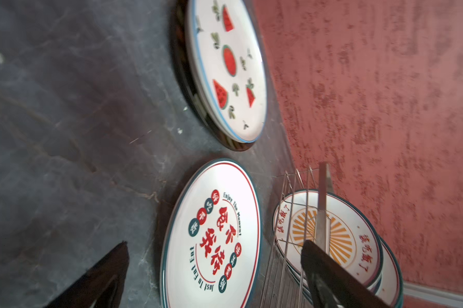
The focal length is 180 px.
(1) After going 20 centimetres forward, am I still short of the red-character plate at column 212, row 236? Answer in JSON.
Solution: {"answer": false}
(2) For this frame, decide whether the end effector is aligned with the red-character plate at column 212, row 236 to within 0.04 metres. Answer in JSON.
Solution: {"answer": false}
